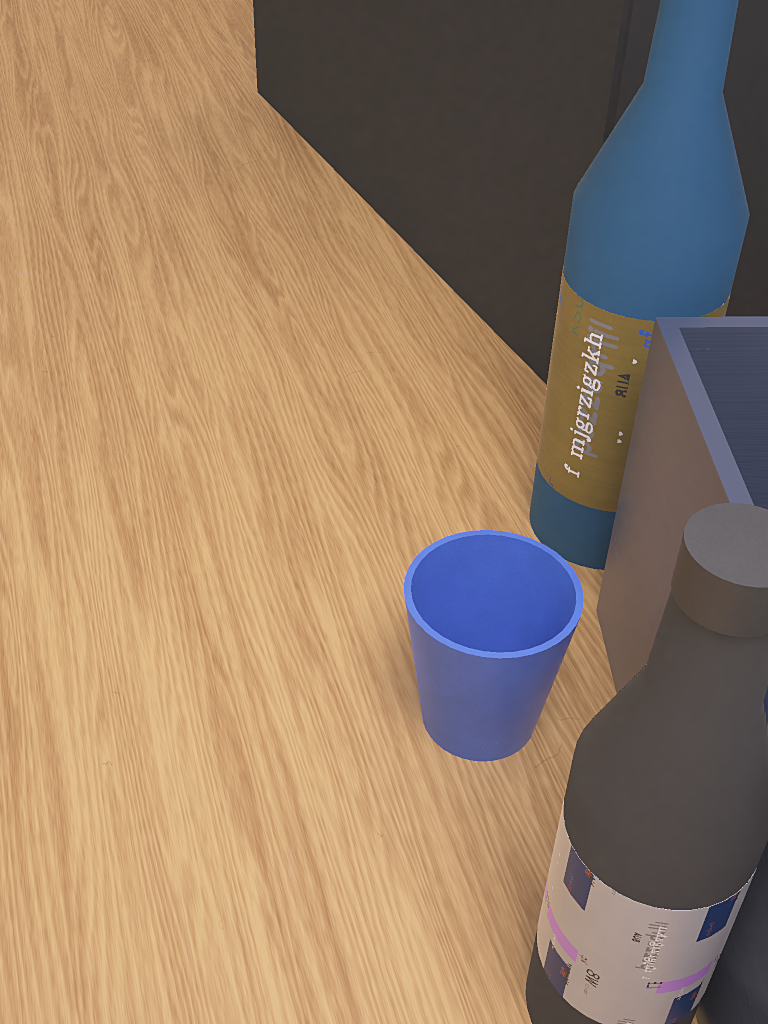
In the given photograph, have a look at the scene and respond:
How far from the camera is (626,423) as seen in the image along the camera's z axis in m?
0.548

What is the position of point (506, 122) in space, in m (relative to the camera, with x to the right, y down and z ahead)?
(0.072, -0.228, 0.692)

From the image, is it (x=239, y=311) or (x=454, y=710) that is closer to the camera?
(x=454, y=710)

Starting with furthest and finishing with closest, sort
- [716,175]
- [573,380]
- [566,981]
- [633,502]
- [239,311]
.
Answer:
[239,311], [573,380], [633,502], [716,175], [566,981]

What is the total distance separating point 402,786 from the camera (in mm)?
507

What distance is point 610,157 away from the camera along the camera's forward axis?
49.4 centimetres

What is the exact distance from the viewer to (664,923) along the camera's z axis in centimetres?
34.5

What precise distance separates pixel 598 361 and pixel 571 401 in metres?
0.030

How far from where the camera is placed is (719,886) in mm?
334

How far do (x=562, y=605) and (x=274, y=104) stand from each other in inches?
27.06

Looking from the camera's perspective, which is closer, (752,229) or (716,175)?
(716,175)

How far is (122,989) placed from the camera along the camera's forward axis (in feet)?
1.435

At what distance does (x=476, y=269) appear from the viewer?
776 millimetres

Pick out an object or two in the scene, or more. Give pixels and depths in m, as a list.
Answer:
- bottle [665,799]: 0.319 m

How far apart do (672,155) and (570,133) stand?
17.0 centimetres

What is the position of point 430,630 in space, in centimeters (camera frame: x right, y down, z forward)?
(1.8, 4.7, 46.7)

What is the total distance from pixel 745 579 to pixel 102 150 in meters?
0.822

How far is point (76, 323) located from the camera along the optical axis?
2.538 feet
